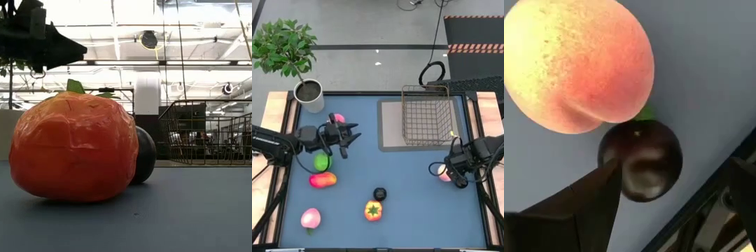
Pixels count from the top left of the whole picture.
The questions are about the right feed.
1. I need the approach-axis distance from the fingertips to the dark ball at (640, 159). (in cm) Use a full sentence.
The along-axis distance from the fingertips to the dark ball at (640, 159) works out to 3 centimetres.
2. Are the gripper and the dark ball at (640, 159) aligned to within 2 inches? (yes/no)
Yes.
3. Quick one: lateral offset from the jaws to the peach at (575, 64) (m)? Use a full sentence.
Relative to the jaws, the side-to-side position of the peach at (575, 64) is 0.04 metres to the left.
